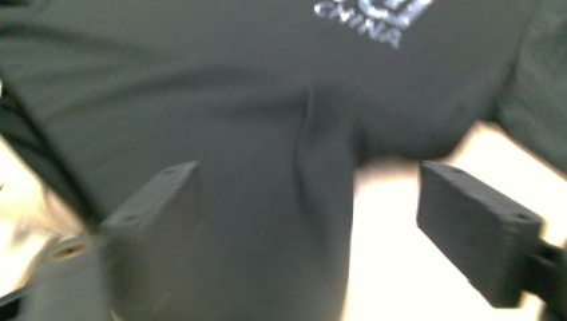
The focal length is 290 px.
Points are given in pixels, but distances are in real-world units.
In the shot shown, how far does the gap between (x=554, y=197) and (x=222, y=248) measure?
7.03 inches

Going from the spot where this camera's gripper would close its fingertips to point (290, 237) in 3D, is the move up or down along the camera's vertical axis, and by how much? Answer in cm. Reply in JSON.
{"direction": "down", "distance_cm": 3.6}

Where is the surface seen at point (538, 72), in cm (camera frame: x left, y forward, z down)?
(-16.1, 18.3, -5.5)

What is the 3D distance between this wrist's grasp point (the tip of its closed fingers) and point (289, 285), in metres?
0.07

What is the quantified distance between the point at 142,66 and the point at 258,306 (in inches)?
7.69

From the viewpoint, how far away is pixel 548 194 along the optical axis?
152mm

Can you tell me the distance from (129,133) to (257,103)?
91mm

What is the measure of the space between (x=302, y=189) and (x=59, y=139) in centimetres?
17.3

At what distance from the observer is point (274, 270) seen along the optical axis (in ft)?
0.49

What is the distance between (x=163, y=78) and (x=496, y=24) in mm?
246

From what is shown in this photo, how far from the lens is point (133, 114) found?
208 millimetres

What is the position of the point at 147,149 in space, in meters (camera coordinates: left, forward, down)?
(0.091, 0.194, -0.007)

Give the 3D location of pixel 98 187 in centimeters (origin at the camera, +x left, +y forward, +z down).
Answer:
(11.7, 18.3, 1.8)

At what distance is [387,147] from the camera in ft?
0.59

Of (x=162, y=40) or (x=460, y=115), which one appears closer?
(x=460, y=115)

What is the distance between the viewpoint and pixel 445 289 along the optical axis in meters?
0.14

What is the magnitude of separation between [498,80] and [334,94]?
10.3 centimetres

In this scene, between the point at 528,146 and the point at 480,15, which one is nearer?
the point at 528,146

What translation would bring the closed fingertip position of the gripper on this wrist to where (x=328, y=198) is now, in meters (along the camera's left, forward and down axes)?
(-0.016, 0.048, 0.015)

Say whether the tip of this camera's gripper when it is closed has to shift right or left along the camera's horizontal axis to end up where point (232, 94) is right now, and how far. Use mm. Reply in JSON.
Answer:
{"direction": "left", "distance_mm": 45}

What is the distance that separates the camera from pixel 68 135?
20.2cm

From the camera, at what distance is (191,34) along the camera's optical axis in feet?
0.81

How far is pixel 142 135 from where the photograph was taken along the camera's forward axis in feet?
0.65

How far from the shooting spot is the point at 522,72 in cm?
18.4
